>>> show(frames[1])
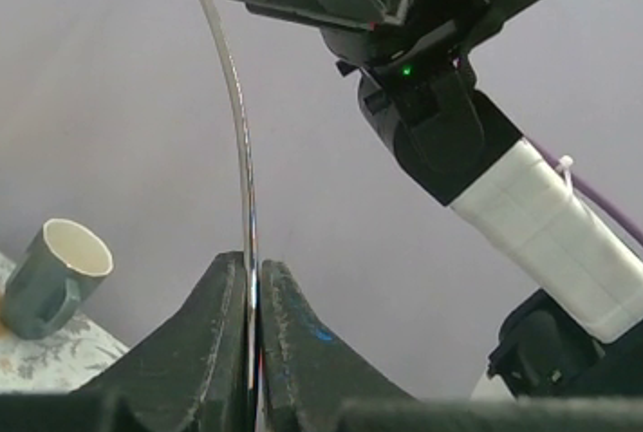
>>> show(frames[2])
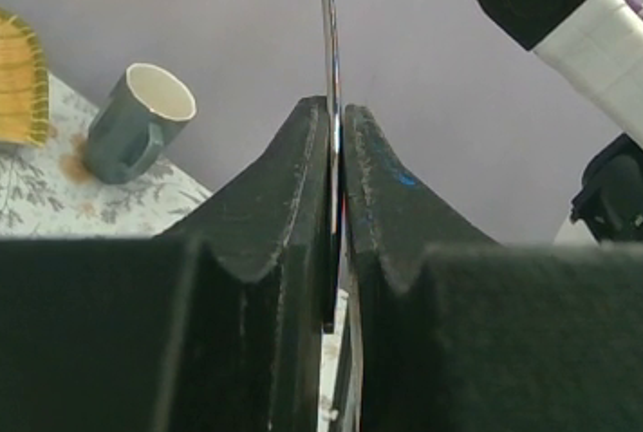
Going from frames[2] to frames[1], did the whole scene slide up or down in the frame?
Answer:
Down
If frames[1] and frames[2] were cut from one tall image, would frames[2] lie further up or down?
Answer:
Down
